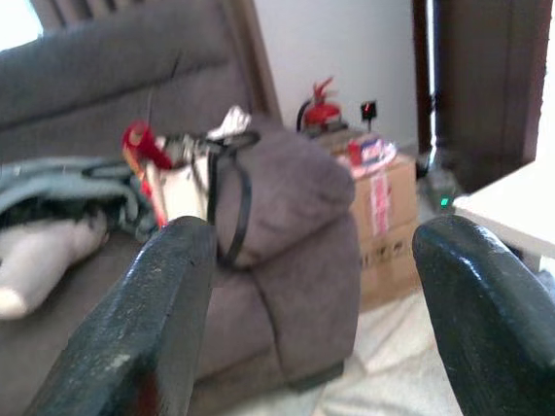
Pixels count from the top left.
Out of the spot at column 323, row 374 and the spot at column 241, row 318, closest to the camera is the spot at column 241, row 318.
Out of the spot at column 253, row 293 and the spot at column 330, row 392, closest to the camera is the spot at column 253, row 293.
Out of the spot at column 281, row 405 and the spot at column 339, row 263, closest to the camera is the spot at column 339, row 263.
